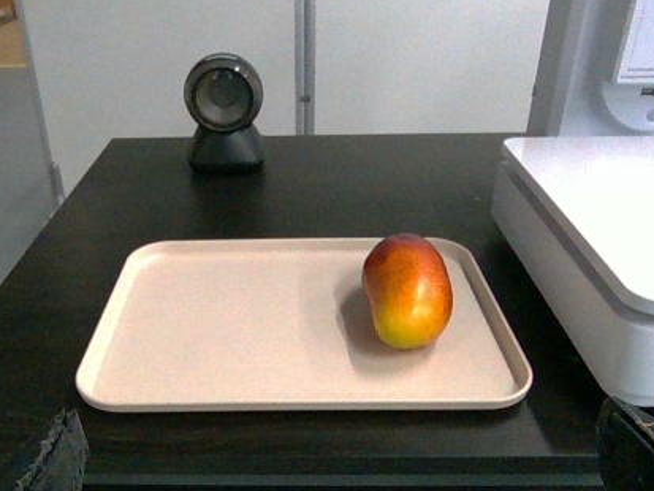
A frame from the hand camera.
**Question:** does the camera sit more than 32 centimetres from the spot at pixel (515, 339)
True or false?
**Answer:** true

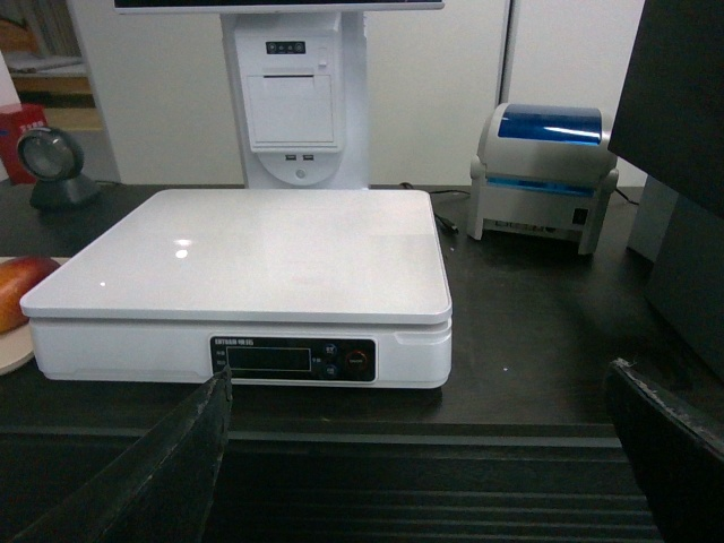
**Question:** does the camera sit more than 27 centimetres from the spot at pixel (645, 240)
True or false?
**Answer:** true

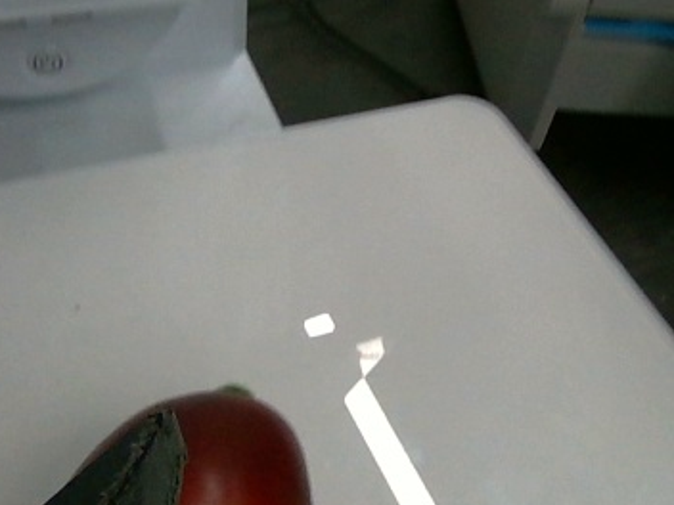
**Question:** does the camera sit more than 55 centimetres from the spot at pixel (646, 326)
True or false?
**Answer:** false

